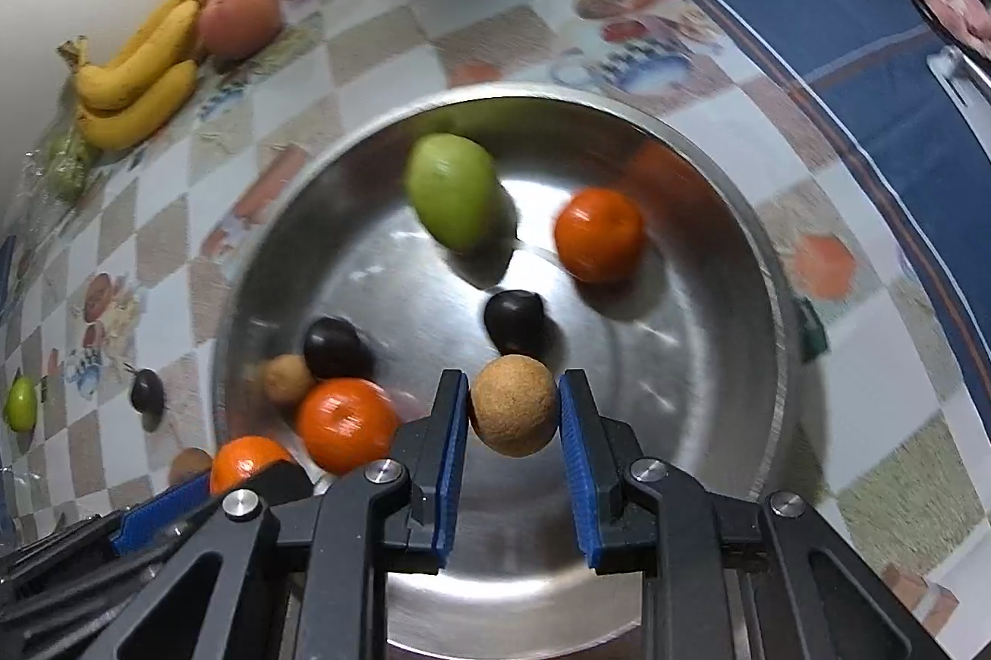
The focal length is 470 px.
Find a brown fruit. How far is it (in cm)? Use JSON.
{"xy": [516, 412], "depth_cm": 11.2}
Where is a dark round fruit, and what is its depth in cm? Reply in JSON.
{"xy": [335, 350], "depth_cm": 18.1}
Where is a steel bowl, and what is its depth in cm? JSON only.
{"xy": [689, 353], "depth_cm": 16.7}
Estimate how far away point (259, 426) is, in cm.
18.1
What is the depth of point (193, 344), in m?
0.228
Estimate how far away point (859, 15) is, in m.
0.209
